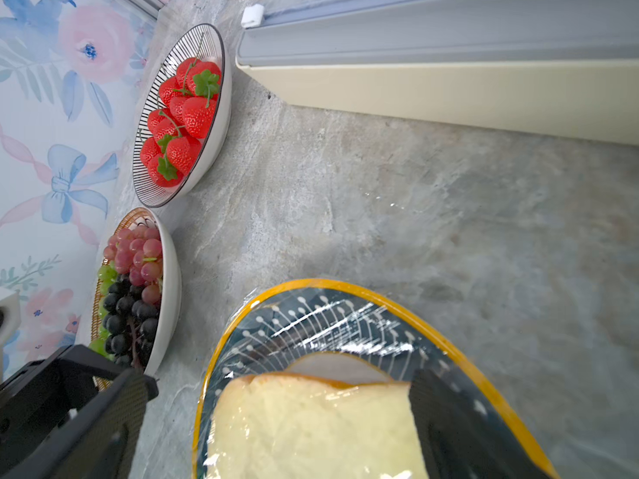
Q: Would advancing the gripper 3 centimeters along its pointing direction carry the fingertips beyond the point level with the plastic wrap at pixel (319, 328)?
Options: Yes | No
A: No
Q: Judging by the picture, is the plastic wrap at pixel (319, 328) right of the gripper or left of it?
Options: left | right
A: right
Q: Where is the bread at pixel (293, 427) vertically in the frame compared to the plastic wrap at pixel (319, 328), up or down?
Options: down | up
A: down
